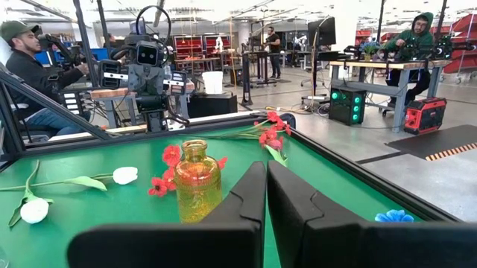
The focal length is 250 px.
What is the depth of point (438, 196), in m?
1.723
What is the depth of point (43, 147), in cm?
65.6
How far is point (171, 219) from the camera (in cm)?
36.7
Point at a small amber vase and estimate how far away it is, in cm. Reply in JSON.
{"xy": [197, 170], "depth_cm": 30.6}
